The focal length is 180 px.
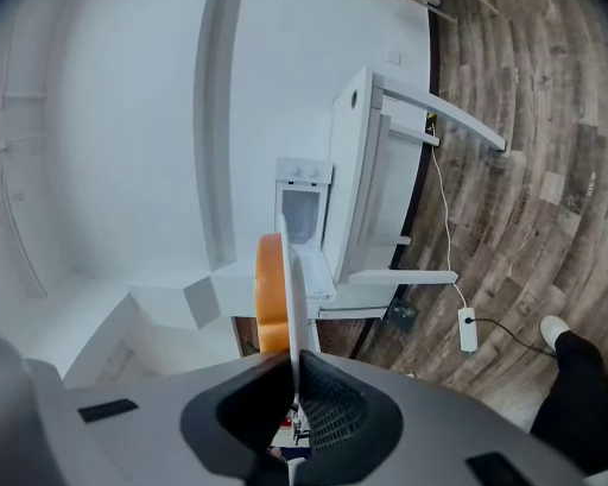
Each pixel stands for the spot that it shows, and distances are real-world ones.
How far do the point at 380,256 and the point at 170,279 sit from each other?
158.2 cm

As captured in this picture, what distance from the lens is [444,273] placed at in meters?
0.82

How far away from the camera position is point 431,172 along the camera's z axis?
3.610ft

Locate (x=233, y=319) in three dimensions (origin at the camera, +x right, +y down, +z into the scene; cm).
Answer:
(-63.5, 67.1, 145.3)

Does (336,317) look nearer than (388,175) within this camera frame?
No

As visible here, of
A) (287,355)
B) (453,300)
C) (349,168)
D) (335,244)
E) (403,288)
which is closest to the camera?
(287,355)

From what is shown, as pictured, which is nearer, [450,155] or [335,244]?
[335,244]

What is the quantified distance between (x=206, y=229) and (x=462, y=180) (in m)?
1.61

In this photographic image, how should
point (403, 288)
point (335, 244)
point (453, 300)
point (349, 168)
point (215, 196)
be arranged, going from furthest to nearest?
point (403, 288) > point (215, 196) > point (453, 300) > point (335, 244) > point (349, 168)

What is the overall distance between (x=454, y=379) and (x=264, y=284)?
4.334ft

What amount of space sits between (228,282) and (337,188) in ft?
3.09

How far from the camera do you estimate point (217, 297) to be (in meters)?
1.22

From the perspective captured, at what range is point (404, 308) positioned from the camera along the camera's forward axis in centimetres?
123.0

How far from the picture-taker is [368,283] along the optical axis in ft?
2.55

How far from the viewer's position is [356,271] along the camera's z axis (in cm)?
77.5

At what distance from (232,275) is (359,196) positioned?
0.96m

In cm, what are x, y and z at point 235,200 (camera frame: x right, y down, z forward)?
(-44.7, -28.6, 113.4)

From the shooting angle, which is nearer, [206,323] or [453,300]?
[453,300]

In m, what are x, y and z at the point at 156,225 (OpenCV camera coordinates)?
(-0.954, -0.133, 0.974)

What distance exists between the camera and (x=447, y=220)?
964 millimetres

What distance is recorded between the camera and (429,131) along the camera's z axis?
1033 millimetres

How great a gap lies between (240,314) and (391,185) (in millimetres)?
1477

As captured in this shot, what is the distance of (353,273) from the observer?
759mm
